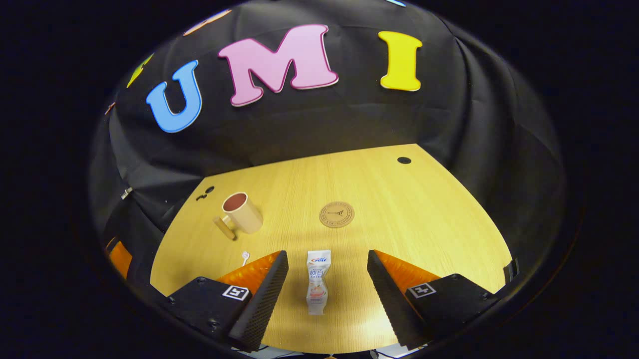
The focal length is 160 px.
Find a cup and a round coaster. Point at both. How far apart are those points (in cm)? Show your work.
Cup: at (242, 215), depth ≈ 36.5 cm
Round coaster: at (336, 213), depth ≈ 41.9 cm
Difference across the image ≈ 23.9 cm
Depth difference = 41.9 − 36.5 = 5.4 cm
Straight-line distance = √(difference across the image² + depth difference²) = √(23.9² + 5.4²) = 24.5 cm
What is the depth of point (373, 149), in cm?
65.9
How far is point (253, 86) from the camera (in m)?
0.388
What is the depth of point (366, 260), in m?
0.296
